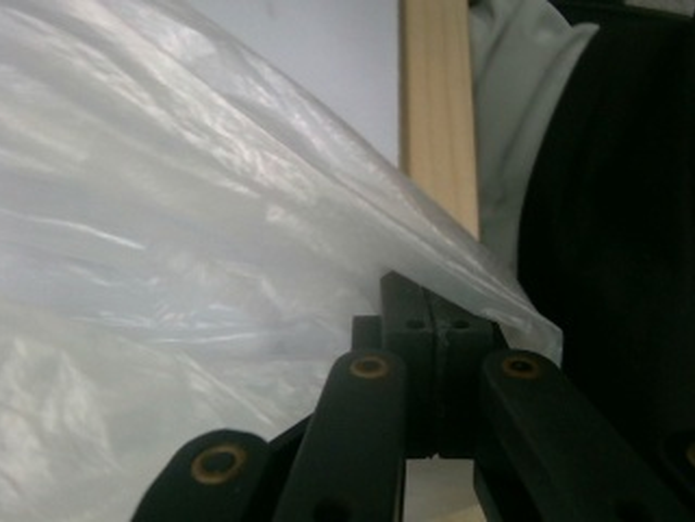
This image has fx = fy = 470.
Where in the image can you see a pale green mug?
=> I can't find the pale green mug in this picture.
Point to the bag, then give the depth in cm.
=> x=133, y=218, 11.9 centimetres
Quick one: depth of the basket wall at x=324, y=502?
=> This photo doesn't show any basket wall.
